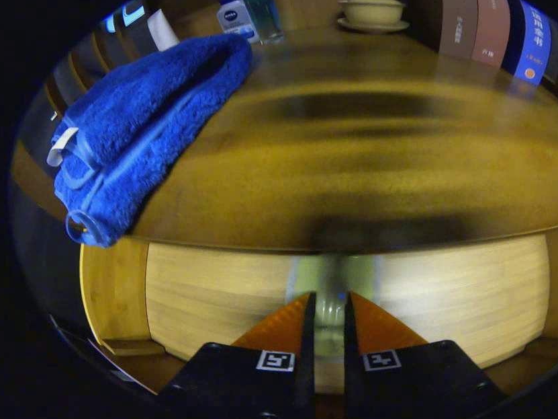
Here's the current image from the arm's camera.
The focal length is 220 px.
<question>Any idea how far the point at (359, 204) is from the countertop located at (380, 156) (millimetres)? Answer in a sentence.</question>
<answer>The real-world distance between the point at (359, 204) and the countertop located at (380, 156) is approximately 28 mm.</answer>
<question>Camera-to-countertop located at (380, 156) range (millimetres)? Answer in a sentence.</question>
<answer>The depth of the countertop located at (380, 156) is 83 mm.</answer>
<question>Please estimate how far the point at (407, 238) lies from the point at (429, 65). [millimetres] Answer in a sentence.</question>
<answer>Going straight from the point at (407, 238) to the point at (429, 65) covers 166 mm.</answer>
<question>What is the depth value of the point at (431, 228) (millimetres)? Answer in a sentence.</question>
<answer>The point at (431, 228) sits 64 mm from the camera.</answer>
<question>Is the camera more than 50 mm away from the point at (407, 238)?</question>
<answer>Yes.</answer>
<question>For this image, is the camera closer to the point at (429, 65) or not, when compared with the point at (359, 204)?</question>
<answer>No.</answer>
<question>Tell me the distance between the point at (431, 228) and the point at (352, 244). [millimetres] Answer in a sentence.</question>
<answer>The point at (431, 228) and the point at (352, 244) are 30 mm apart.</answer>
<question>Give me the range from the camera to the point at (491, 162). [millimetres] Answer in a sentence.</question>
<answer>The distance from the camera to the point at (491, 162) is 64 mm.</answer>
